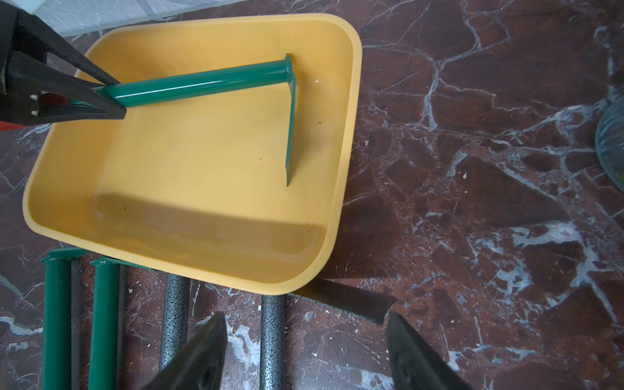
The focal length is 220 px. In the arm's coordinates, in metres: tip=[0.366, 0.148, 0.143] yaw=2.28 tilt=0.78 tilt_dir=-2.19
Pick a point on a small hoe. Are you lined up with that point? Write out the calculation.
Small hoe: pixel (203, 83)
Spot straight below the gripper: (336, 289)
Error right in the picture ≈ -0.131 m
Error up in the picture ≈ 0.198 m
Picture right, in the arm's axes = (cos(yaw), sin(yaw)) = (cos(2.28), sin(2.28)) = (-0.651, 0.759)
Picture up, in the arm's axes = (-sin(yaw), cos(yaw)) = (-0.759, -0.651)
Move = error right × picture right + error up × picture up = -0.131 × (-0.651, 0.759) + 0.198 × (-0.759, -0.651) = (-0.065, -0.228) m
Target = tip + move = (0.366, 0.148) + (-0.065, -0.228) = (0.301, -0.080) m
Length of the move = √((-0.065)² + (-0.228)²) = 0.237 m
Lined up (within 0.02 m)? 0.237 ≥ 0.02, so no
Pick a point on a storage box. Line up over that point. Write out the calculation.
Storage box: pixel (351, 102)
Spot straight below the gripper: (336, 289)
Error right in the picture ≈ 0.025 m
Error up in the picture ≈ 0.146 m
Picture right, in the arm's axes = (cos(yaw), sin(yaw)) = (cos(2.28), sin(2.28)) = (-0.651, 0.759)
Picture up, in the arm's axes = (-sin(yaw), cos(yaw)) = (-0.759, -0.651)
Move = error right × picture right + error up × picture up = 0.025 × (-0.651, 0.759) + 0.146 × (-0.759, -0.651) = (-0.127, -0.076) m
Target = tip + move = (0.366, 0.148) + (-0.127, -0.076) = (0.239, 0.072) m
Length of the move = √((-0.127)² + (-0.076)²) = 0.148 m
Lined up before moving (within 0.02 m)? 0.148 ≥ 0.02, so no
